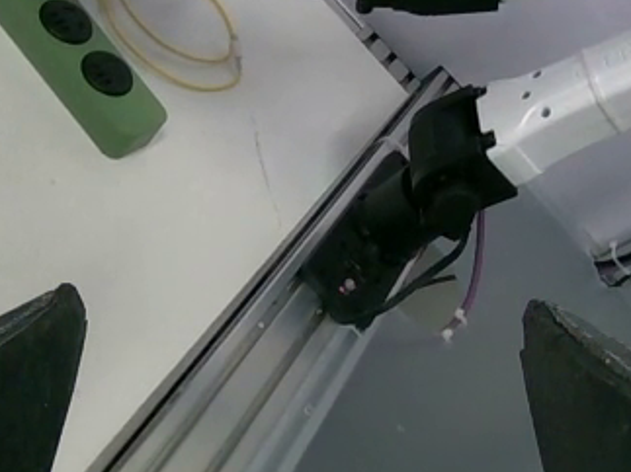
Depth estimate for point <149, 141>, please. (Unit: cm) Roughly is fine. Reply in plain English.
Somewhere near 55 cm.
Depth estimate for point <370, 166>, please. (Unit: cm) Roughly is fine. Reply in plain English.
Somewhere near 70 cm.
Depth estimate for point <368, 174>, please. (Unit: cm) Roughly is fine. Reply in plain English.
Somewhere near 68 cm.
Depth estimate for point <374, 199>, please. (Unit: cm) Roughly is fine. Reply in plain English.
Somewhere near 59 cm.
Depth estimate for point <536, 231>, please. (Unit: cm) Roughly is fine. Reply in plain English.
Somewhere near 82 cm.
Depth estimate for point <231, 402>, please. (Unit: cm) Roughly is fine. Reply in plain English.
Somewhere near 49 cm.
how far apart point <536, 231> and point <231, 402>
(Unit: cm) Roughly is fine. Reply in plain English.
I get 45 cm.
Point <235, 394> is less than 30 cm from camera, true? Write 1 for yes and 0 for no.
0
